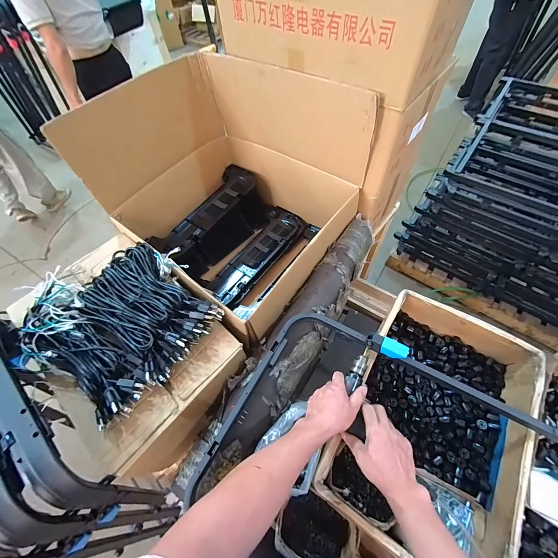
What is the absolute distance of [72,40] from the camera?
1.283m

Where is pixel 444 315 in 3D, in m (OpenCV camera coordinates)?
(0.434, 0.095, 0.716)

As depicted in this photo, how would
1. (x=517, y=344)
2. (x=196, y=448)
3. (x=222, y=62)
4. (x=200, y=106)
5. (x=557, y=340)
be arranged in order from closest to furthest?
(x=196, y=448) < (x=517, y=344) < (x=222, y=62) < (x=200, y=106) < (x=557, y=340)

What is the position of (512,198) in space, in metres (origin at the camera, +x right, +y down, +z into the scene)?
(0.955, -0.330, 1.117)

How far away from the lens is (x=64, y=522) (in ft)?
1.533

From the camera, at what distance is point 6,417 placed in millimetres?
449

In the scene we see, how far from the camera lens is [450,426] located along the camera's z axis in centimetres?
66.8

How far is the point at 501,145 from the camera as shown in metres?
1.421

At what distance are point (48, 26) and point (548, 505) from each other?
227.1 centimetres

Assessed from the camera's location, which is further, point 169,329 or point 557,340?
point 557,340

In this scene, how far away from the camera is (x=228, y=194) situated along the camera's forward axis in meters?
1.007

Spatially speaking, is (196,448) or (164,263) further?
(164,263)

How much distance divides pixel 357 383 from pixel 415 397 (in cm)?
23.2

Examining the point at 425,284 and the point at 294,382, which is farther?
the point at 425,284

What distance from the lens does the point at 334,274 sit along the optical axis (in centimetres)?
77.1

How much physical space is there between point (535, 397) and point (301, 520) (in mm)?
590

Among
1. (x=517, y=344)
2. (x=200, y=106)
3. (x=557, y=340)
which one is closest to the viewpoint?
(x=517, y=344)

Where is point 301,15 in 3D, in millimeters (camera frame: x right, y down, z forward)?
(48, -568, 587)

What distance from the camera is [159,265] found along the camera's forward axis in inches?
27.60

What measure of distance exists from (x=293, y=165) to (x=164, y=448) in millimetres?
926

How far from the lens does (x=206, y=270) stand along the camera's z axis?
1.010 metres

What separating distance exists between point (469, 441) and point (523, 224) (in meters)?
0.987

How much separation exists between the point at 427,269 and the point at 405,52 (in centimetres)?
131.9
